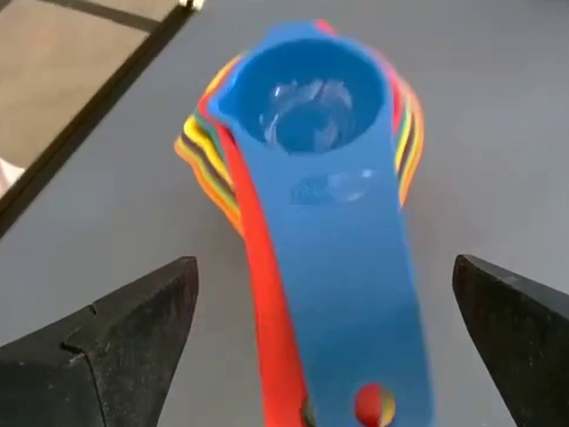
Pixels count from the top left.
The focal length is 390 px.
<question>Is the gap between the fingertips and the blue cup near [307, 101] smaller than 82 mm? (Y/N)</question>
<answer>Y</answer>
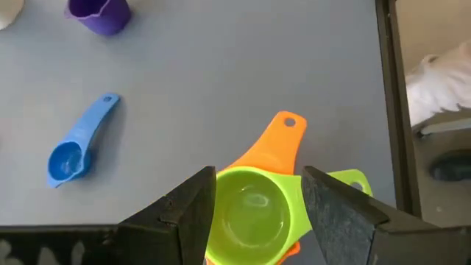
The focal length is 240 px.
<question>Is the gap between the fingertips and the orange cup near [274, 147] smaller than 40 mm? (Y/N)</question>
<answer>N</answer>
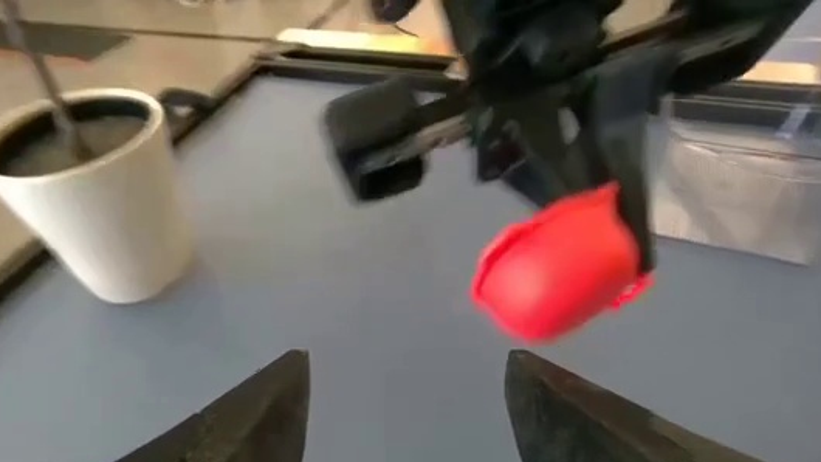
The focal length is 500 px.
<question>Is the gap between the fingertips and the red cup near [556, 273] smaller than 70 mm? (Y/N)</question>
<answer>N</answer>
